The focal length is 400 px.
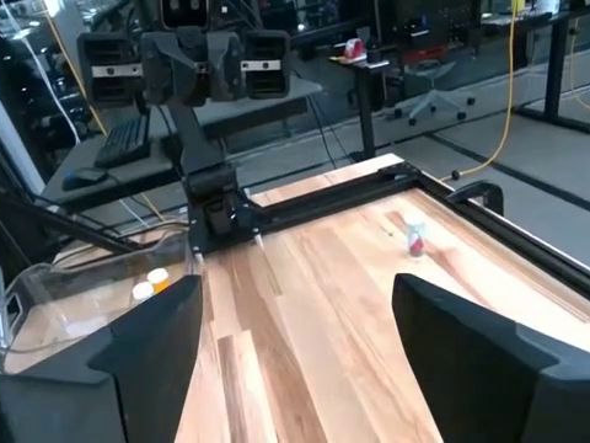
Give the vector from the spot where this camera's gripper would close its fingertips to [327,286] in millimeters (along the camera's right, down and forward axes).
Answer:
(42, 72, 454)

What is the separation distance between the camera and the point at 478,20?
88.87 inches

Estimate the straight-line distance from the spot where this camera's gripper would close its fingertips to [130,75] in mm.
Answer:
303

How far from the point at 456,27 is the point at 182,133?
6.974ft

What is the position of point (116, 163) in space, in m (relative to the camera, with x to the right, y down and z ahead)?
(-0.488, -0.159, 1.048)

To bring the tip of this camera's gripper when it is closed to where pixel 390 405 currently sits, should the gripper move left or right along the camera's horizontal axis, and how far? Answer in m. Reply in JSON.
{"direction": "right", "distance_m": 0.088}

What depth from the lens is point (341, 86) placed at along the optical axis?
3683 millimetres

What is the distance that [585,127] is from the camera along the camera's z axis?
9.310 ft

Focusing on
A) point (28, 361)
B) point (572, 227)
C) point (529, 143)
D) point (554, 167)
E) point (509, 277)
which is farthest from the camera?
point (529, 143)

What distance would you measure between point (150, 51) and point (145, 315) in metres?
0.318

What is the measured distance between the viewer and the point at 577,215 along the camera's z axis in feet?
6.701

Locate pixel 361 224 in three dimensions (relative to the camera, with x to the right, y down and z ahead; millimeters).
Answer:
(112, 5, 686)

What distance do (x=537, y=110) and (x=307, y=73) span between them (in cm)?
187.7

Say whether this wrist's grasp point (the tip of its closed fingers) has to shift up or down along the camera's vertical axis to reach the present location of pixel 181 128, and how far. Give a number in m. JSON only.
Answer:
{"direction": "up", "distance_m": 0.172}

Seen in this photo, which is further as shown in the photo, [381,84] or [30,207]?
[381,84]

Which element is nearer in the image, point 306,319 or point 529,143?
point 306,319

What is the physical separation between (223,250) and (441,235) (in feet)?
1.181

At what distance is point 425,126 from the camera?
352.6 cm

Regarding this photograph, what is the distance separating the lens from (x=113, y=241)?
64.7 centimetres

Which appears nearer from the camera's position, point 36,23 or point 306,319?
point 306,319

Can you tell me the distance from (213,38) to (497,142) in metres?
3.081

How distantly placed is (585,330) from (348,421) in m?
0.260

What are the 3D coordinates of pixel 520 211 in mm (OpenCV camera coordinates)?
(1182, -55, 2179)

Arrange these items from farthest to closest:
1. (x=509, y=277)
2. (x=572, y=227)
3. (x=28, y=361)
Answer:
(x=572, y=227), (x=509, y=277), (x=28, y=361)

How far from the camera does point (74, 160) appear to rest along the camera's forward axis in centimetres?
114.6

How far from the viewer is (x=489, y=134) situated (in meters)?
3.149

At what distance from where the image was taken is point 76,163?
112.3cm
